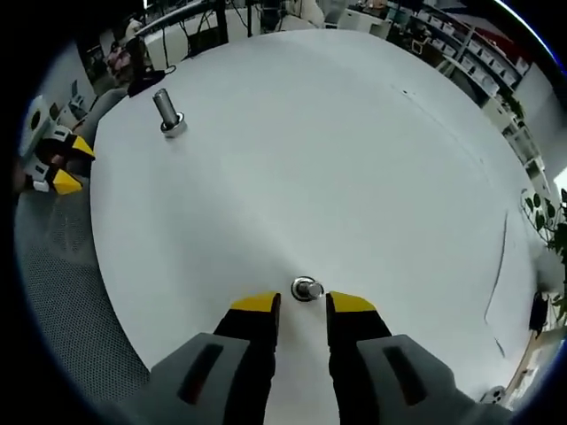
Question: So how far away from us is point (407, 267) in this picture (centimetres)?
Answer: approximately 15.3 cm

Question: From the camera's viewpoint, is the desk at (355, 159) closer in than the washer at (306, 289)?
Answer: no

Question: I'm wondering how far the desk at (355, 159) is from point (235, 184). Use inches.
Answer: approximately 5.2 in

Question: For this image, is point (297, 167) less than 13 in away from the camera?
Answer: yes

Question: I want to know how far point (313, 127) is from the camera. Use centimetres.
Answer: approximately 21.1 cm

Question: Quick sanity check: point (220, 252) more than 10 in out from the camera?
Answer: no

